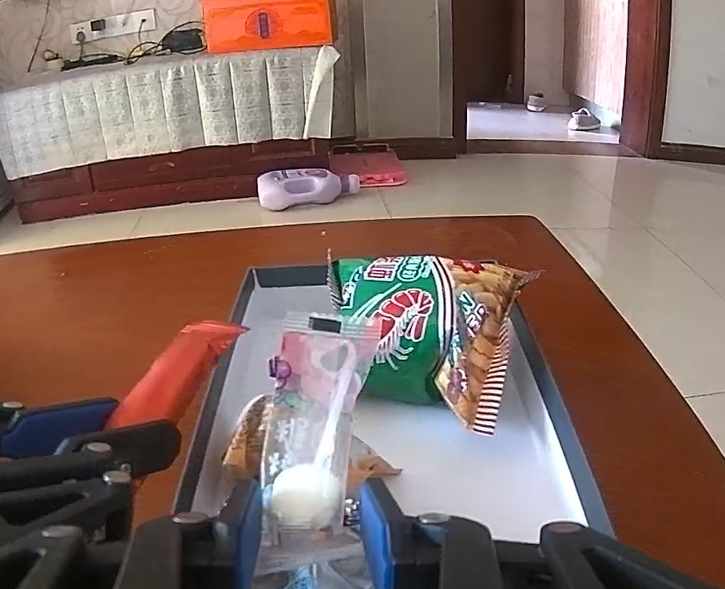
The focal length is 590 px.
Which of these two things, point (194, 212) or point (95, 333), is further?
point (194, 212)

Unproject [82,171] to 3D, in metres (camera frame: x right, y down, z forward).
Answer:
(-0.990, -0.460, 1.921)

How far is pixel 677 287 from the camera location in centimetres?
144.1

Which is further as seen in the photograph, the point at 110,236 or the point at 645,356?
the point at 110,236

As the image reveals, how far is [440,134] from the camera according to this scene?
2400 mm

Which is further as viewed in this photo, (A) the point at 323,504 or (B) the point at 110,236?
(B) the point at 110,236

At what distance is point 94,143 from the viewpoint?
1865 mm

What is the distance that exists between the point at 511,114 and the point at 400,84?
4.072 feet

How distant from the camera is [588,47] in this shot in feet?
10.46

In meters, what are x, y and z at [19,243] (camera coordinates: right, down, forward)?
(-1.190, -0.202, 1.814)

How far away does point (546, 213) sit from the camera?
6.187 feet

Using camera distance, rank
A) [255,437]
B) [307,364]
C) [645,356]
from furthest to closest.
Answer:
[645,356] → [255,437] → [307,364]

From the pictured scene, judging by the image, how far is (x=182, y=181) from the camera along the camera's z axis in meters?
1.99

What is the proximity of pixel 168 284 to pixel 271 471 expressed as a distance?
374 mm

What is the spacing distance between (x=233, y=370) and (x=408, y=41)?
7.062 feet

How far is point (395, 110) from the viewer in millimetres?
2325

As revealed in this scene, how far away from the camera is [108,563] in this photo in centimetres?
7.4

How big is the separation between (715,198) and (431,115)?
1244 mm

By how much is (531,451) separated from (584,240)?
155.1 cm

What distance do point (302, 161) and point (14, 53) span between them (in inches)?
53.15

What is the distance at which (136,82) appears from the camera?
177.4cm

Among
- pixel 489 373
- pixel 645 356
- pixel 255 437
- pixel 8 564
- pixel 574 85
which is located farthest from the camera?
pixel 574 85

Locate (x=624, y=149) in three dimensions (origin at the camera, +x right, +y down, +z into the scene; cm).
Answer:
(131.7, -73.9, 269.3)
